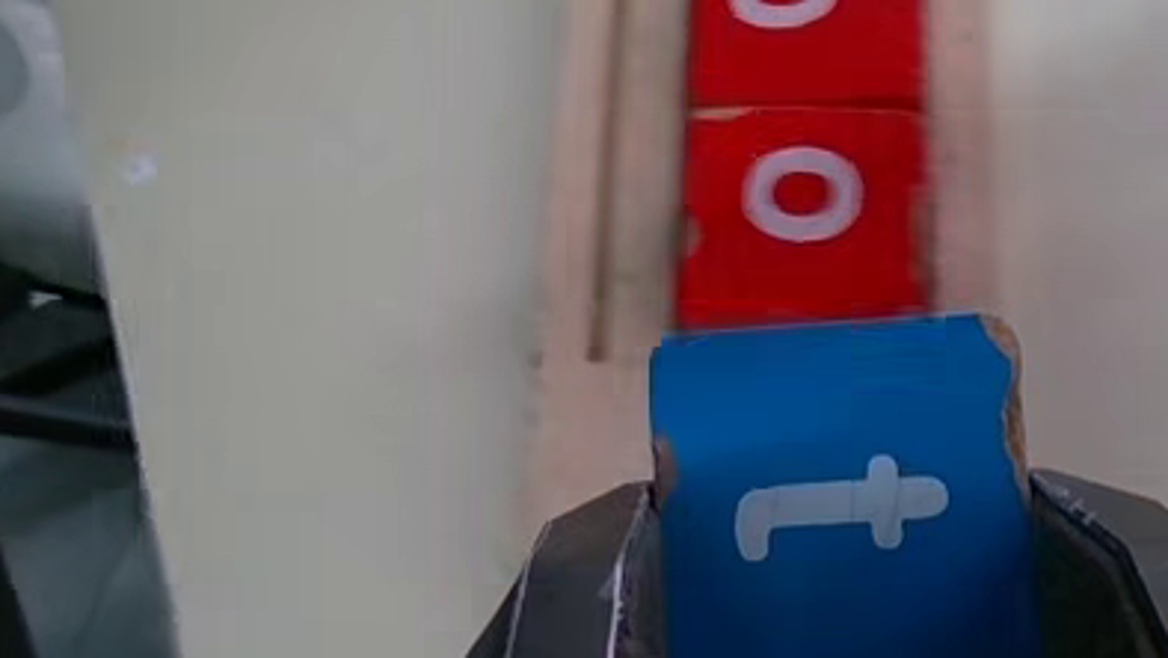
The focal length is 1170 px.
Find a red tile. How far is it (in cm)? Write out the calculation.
Pixel: (804, 203)
Opposite edges: (687, 218), (924, 214)
Apparent span = sqrt((924 - 687)^2 + (218 - 214)^2) = 237 px
Real span: about 3.2 cm
Depth = focal length * real span / apparent span = 1170 * 3.2 / 237 = 15.8 cm
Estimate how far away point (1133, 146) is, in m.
0.161
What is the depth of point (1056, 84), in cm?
16.4
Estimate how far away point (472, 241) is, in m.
0.168
